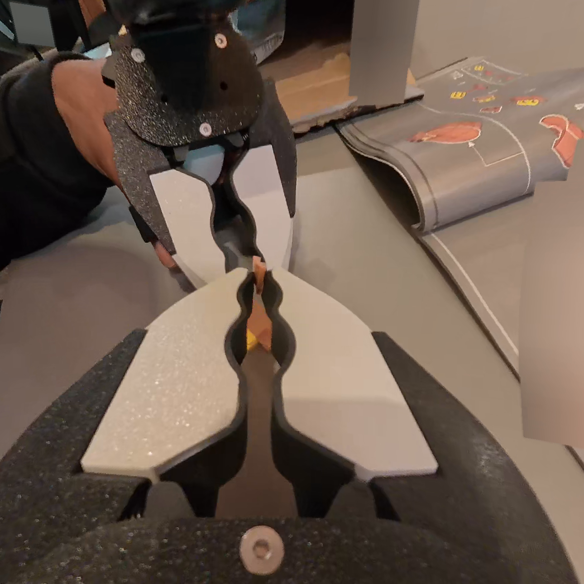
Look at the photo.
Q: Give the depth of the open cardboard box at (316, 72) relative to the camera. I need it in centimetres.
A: 36.2 cm
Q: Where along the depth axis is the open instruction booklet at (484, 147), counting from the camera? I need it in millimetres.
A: 208 mm
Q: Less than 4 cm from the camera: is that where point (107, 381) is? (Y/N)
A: N
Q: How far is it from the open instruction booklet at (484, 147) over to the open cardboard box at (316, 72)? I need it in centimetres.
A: 22.0 cm
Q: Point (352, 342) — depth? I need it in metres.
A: 0.094 m
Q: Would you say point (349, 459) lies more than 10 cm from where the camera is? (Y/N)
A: N
